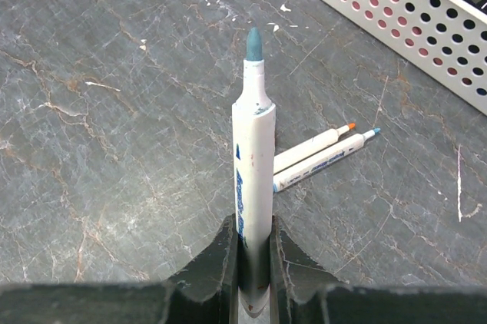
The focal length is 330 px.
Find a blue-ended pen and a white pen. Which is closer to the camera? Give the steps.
Blue-ended pen: at (253, 107), depth ≈ 9.1 cm
White pen: at (346, 147), depth ≈ 27.9 cm
Comparison: 9.1 < 27.9
Closer to the camera: blue-ended pen
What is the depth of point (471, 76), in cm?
27.3
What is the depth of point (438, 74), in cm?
29.7
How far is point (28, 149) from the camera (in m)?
0.285
